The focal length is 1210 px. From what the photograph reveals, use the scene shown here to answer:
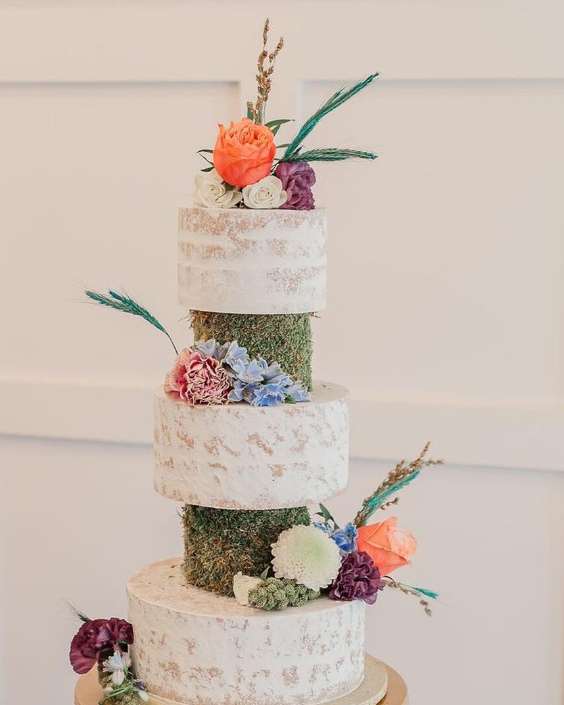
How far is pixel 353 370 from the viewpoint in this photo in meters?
2.34

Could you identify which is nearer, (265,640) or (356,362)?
(265,640)

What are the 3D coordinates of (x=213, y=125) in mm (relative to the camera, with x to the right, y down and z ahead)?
(-134, -445, 2378)

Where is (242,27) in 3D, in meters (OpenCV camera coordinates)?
(-0.07, -0.62, 2.31)

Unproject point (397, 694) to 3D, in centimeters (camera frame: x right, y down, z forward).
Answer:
(15, 45, 158)

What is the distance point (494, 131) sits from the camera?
223 cm

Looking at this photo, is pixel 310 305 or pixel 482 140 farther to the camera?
pixel 482 140

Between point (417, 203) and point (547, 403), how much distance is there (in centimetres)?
45

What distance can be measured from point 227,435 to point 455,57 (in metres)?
1.06

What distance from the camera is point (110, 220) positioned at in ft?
8.03

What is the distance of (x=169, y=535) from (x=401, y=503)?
1.60 feet

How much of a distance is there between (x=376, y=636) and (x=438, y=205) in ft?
2.78

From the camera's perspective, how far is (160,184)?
241 cm

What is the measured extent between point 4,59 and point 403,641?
1.42 metres

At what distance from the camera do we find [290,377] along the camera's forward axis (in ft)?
4.94

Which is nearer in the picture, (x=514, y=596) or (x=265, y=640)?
(x=265, y=640)

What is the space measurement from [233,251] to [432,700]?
48.8 inches

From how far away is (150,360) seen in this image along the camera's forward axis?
8.02 feet

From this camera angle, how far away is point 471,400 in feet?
7.51

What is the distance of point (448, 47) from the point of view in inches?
87.6

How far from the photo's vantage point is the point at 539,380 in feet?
7.40
